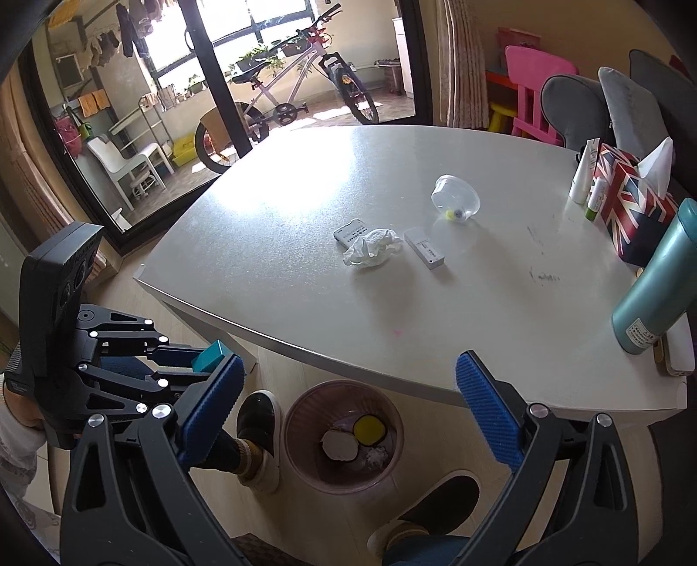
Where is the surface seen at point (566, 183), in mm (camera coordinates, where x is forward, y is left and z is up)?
(323, -371, 172)

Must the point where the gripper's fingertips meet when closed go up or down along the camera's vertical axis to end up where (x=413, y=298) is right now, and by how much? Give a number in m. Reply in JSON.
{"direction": "up", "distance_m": 0.022}

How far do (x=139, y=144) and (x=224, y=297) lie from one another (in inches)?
126.95

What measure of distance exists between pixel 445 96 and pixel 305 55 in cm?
92.8

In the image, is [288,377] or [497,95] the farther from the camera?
[497,95]

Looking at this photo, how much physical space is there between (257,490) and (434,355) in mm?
642

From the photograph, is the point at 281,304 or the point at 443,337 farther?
the point at 281,304

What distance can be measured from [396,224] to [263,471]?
0.588 m

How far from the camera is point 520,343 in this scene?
20.2cm

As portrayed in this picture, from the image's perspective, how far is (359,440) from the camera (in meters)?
0.545

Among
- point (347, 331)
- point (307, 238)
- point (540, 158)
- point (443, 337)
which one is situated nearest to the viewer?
point (443, 337)

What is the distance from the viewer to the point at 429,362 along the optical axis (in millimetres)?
214

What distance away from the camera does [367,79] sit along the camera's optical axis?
2.328 metres

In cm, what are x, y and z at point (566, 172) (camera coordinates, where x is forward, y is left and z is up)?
(34.0, -40.1, 20.5)

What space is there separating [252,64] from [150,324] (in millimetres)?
3085

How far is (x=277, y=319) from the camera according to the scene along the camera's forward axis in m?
0.275

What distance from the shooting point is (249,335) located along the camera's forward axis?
0.282 m

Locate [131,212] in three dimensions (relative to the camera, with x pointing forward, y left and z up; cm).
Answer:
(201.9, 223.1, 73.4)

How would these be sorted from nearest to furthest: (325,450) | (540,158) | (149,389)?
(149,389)
(540,158)
(325,450)

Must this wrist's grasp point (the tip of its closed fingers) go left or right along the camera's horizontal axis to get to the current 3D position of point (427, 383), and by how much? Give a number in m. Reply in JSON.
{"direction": "right", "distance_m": 0.064}

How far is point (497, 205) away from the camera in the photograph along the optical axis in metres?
0.315

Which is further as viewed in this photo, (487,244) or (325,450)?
(325,450)

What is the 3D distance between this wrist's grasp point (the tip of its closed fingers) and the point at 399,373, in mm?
103

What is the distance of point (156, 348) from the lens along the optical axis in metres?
0.164

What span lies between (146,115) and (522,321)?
3.453m

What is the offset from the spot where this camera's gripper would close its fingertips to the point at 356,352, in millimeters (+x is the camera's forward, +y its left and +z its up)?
(106, -6, -25)

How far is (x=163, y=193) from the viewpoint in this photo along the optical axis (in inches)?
78.79
